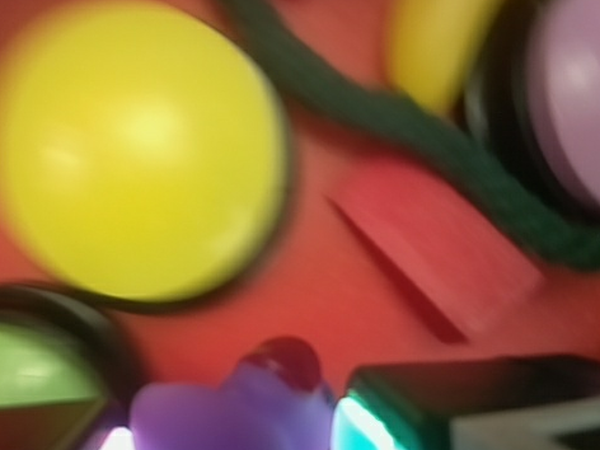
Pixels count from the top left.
(1) Check whether the width of the red block at (463, 273) is under 70 mm. Answer yes or no.
Solution: yes
(2) Can you estimate how long the red block at (463, 273) is? Answer in a sentence.
Solution: Measured along its longest side, the red block at (463, 273) is about 60 mm.
(3) I'd like to know the distance between the red block at (463, 273) and the pink-topped button at (595, 51). Answer in a sentence.
Solution: The distance from the red block at (463, 273) to the pink-topped button at (595, 51) is 66 mm.
